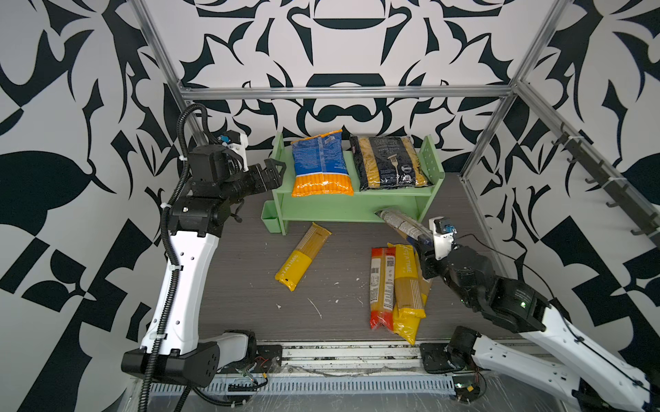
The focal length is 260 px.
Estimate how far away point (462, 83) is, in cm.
94.8
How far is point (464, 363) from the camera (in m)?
0.656
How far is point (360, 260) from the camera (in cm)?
94.7
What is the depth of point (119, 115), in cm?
70.1
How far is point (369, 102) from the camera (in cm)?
100.4
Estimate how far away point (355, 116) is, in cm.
106.4
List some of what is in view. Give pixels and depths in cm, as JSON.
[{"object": "black penne pasta bag", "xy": [389, 162], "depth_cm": 80.2}, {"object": "small green bin", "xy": [269, 215], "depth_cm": 105.3}, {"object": "white cable duct", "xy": [332, 385], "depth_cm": 71.3}, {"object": "small electronics board", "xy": [466, 388], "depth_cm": 71.2}]
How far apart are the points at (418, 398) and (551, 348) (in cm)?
39.7
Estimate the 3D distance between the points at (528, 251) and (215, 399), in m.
1.061
